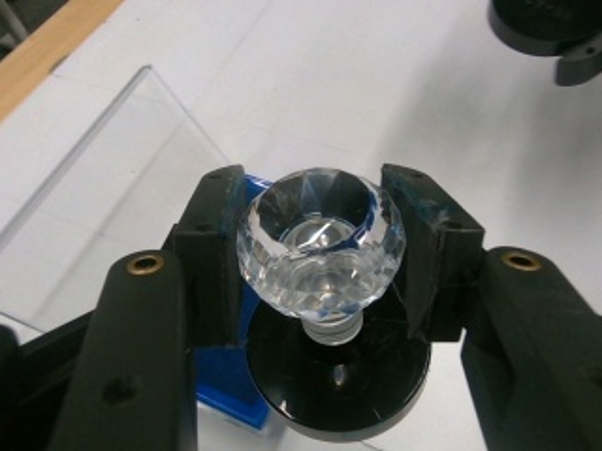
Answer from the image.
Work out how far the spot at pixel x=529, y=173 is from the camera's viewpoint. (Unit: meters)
0.27 m

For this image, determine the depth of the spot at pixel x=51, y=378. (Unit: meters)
0.07 m

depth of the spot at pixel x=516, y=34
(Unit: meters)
0.18 m

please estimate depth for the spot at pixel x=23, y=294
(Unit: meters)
0.17 m

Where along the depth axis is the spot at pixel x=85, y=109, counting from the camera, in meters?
0.33 m

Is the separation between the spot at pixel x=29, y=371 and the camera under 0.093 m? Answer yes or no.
yes

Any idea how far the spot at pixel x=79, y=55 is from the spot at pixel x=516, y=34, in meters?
0.36 m

